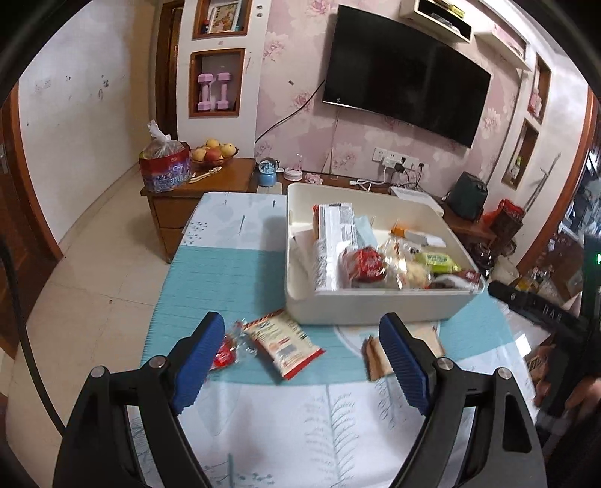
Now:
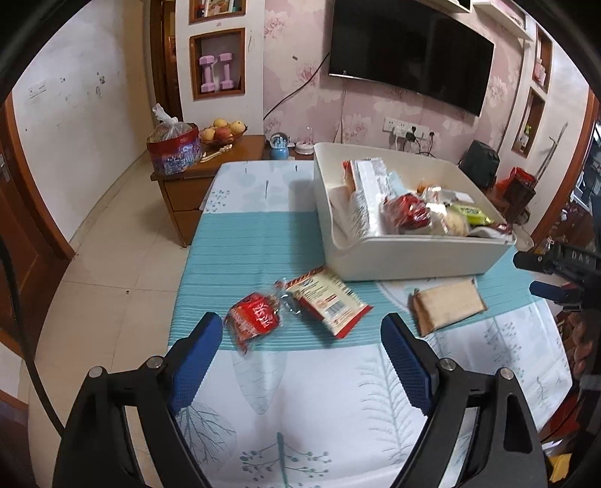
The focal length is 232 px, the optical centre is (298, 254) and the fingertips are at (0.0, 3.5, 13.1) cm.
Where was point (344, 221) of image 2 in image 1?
[308, 266]
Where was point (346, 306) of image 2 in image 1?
[297, 350]
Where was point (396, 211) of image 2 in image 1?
[351, 266]
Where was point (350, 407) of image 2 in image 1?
[295, 438]
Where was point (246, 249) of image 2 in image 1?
[215, 285]
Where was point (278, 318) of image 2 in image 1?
[235, 355]
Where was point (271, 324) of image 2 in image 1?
[227, 360]
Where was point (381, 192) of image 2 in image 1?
[343, 241]
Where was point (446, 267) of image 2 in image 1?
[405, 314]
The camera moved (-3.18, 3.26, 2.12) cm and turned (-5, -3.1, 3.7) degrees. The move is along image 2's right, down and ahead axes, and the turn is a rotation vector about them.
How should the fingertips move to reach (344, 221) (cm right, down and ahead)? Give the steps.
Same point in image 1: (308, 266)
Lens distortion: small
Corrected for the turn = (308, 266) rotated by (5, 3.1, -3.7) degrees = (321, 245)
Shift in y = 245 - 221 = 24 px
Pixels from centre = 245 - 254 = -9 px
Depth = (focal length * move down - pixels from centre * move ahead) / shift = (232 * 3.26 - (-9) * 2.12) / 24 = (756.32 - (-19.08)) / 24 = 775.4 / 24 = 32.3 cm
Right of the camera ~ 6.6 cm
Down from the camera ~ -4.8 cm
From the fingertips = (right, down, depth) - fingertips = (6.6, -4.8, 32.3) - (0.0, 3.5, 13.1) = (6.6, -8.3, 19.2) cm
Between the fingers? no
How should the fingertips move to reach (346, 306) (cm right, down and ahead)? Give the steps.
Same point in image 1: (297, 350)
Lens distortion: small
Corrected for the turn = (297, 350) rotated by (5, 3.1, -3.7) degrees = (315, 327)
Shift in x = 315 - 346 = -31 px
Pixels from centre = 315 - 298 = 17 px
Depth = (focal length * move right - pixels from centre * move ahead) / shift = (232 * (-3.18) - 17 * 2.12) / (-31) = (-737.76 - 36.04) / (-31) = -773.8 / (-31) = 25.0 cm
Right of the camera ~ 5.4 cm
Down from the camera ~ 5.8 cm
From the fingertips = (right, down, depth) - fingertips = (5.4, 5.8, 25.0) - (0.0, 3.5, 13.1) = (5.4, 2.3, 11.9) cm
Between the fingers? no
